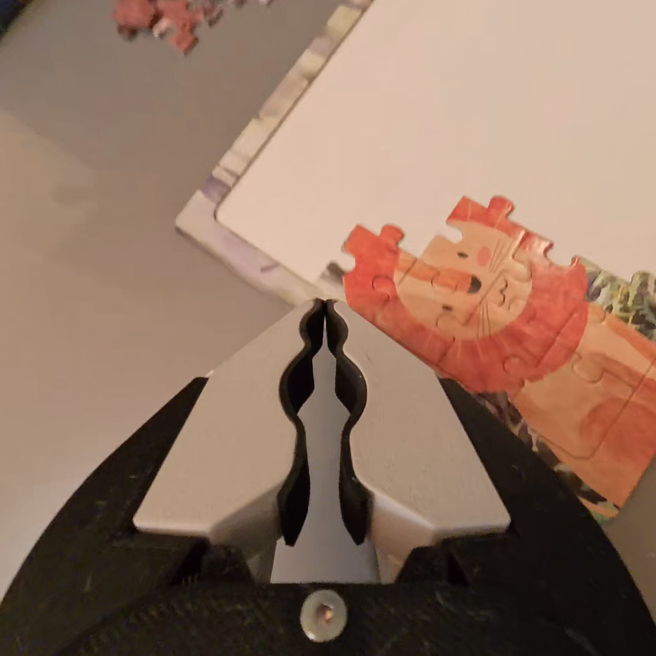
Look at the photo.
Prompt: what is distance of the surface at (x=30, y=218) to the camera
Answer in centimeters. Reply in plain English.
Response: The distance from the camera to the surface at (x=30, y=218) is 20.8 cm.

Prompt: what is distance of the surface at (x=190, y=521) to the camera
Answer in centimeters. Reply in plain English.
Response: The distance from the camera to the surface at (x=190, y=521) is 6.4 cm.

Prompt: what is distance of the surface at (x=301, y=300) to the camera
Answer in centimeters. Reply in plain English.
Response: The distance from the camera to the surface at (x=301, y=300) is 17.3 cm.

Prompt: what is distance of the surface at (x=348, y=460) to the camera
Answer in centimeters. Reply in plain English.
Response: The distance from the camera to the surface at (x=348, y=460) is 7.6 cm.

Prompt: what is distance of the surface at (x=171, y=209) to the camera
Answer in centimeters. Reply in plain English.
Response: The distance from the camera to the surface at (x=171, y=209) is 19.6 cm.

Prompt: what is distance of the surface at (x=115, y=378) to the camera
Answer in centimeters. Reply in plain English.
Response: The distance from the camera to the surface at (x=115, y=378) is 17.9 cm.

